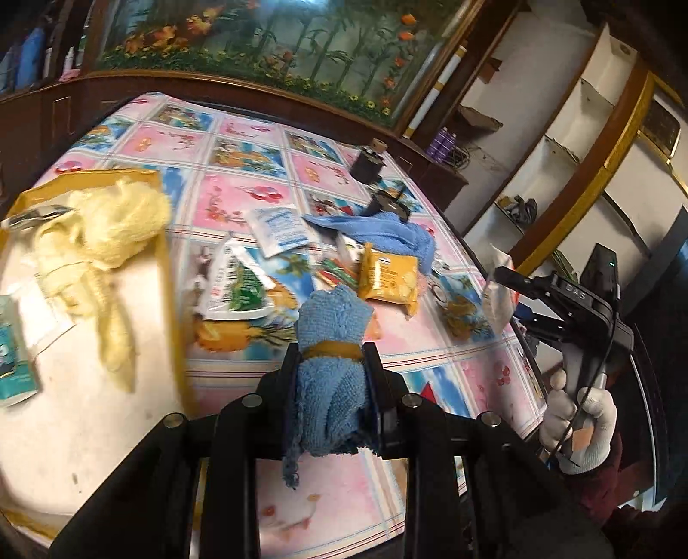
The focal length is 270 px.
> Need to know if the striped wrapper at (336, 275) is further from the camera than the crumpled yellow cloth at (107, 227).
yes
> Depth of the green-and-white packet at (234, 283) from the viewer? Roughly is fine.
21 centimeters
> What depth does the camera see the spot at (289, 65) at? Roughly is fine.
99 centimeters
> Is the rolled blue towel at (328, 326) further away from the camera than the wipe packet at (496, 293)?
no
> What is the depth value of the yellow-rimmed tray at (162, 257)? Roughly is fine.
16 centimeters
> From the camera, how far is the larger blue towel at (379, 232)? Roughly is fine.
31 centimeters
